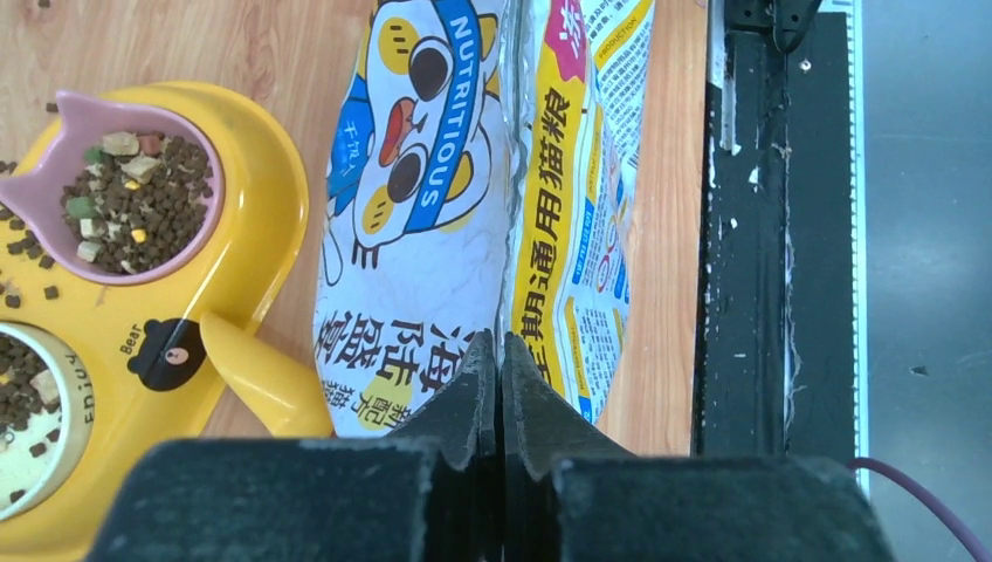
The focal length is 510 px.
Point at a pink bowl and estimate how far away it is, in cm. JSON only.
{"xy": [94, 117], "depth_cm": 34.8}
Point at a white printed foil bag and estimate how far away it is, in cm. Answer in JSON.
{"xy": [418, 219], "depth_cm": 19.4}
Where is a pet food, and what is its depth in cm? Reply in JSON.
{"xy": [136, 210], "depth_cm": 35.2}
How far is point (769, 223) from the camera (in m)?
0.405
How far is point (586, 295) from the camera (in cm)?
20.9
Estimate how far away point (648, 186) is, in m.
0.406
